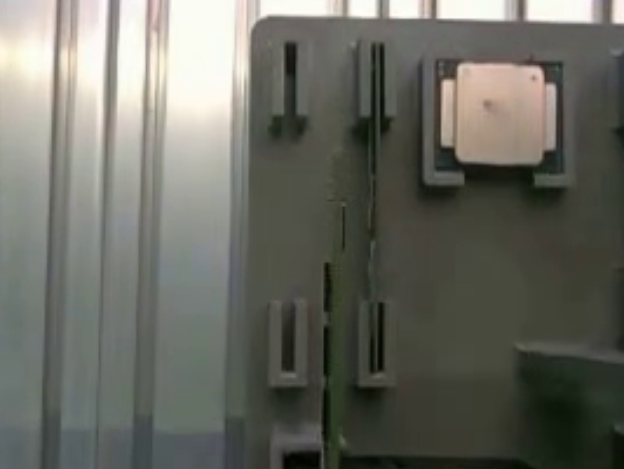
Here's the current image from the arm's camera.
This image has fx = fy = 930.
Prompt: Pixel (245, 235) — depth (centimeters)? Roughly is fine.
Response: Depth: 40 cm.

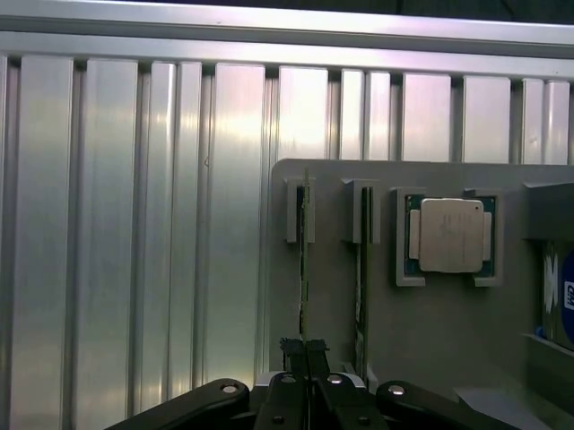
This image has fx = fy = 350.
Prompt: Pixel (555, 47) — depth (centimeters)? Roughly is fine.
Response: Depth: 23 cm.

